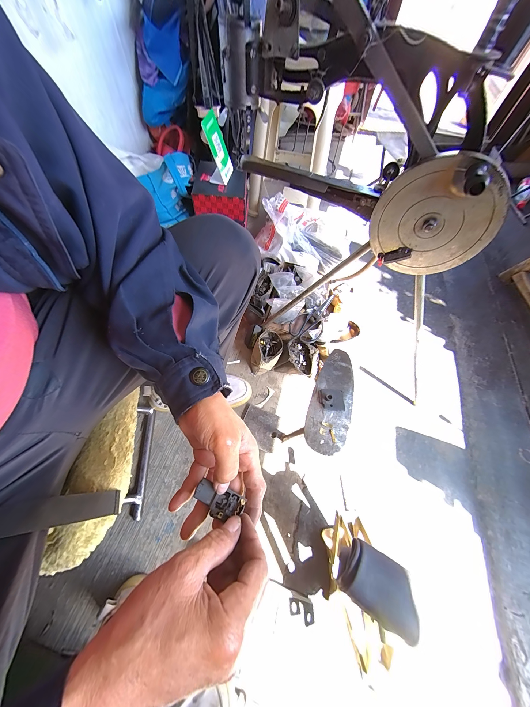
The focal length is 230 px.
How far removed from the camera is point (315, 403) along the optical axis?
29.5 centimetres

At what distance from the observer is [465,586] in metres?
0.473

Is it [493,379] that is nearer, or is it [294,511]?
[294,511]

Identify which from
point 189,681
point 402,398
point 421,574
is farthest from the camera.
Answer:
point 402,398

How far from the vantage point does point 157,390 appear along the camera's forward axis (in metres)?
0.528

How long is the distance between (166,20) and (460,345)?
47.96 inches

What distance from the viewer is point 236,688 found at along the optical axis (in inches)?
15.59

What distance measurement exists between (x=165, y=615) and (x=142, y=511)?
1.466ft

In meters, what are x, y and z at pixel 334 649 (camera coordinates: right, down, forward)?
(0.128, 0.546, 0.426)

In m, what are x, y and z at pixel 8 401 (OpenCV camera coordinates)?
(-0.254, 0.048, 0.230)

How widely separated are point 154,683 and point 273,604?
0.433 meters

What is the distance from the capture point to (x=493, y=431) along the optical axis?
612 mm

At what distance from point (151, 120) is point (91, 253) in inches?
34.42

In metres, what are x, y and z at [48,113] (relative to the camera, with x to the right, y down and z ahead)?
(-0.148, -0.164, 0.159)

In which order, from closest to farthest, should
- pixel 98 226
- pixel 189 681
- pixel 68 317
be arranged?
pixel 189 681, pixel 98 226, pixel 68 317

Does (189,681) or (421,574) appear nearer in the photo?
(189,681)

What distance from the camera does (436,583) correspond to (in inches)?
18.73

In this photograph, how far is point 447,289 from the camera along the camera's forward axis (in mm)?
839

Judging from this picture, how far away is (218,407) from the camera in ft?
0.762

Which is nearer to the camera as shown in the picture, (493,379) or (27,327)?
(27,327)

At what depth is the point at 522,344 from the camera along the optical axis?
0.730m

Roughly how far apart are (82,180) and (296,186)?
12.97 inches

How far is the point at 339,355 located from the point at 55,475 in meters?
0.394
